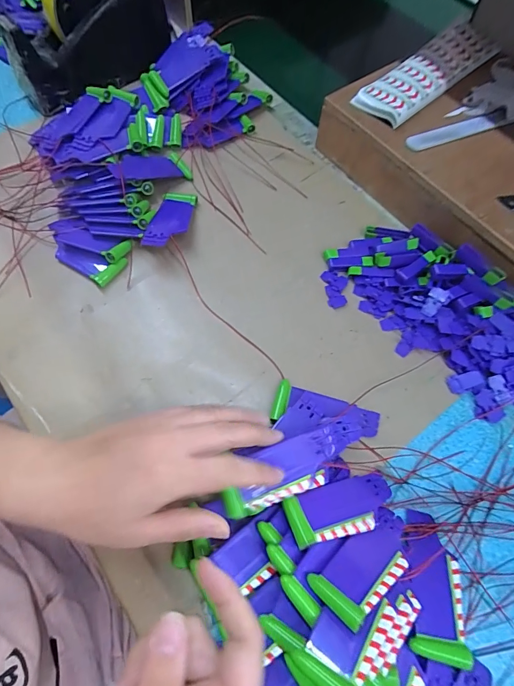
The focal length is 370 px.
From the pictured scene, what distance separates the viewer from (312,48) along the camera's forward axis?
2.025 ft

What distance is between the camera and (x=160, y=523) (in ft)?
0.731

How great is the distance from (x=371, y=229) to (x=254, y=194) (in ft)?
0.433

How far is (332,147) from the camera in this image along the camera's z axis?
0.418 m

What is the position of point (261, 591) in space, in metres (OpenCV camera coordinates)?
(0.003, 0.170, 0.254)

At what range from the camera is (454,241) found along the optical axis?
0.368m

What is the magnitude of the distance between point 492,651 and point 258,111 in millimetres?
562

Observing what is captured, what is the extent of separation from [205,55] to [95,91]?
0.460 ft

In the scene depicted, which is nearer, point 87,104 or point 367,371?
point 367,371

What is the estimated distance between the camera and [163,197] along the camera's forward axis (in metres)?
0.401

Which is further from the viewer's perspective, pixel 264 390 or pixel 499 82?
pixel 499 82

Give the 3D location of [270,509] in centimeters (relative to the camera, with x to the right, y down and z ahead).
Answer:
(1.0, 12.2, 27.4)

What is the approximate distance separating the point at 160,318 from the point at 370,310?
0.662 feet

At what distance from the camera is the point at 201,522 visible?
228 mm

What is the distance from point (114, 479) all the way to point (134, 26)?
0.506m

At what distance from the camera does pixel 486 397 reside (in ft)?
1.065

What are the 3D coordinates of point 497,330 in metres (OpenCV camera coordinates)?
(0.211, -0.011, 0.328)

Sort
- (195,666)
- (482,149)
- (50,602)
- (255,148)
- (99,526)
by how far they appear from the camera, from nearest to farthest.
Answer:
(195,666), (99,526), (50,602), (482,149), (255,148)

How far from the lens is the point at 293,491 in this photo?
0.265 metres

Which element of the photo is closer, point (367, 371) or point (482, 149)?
point (367, 371)

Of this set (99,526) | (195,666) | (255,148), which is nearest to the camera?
(195,666)

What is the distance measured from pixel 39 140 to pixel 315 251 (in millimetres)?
332

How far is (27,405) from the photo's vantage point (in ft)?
1.045
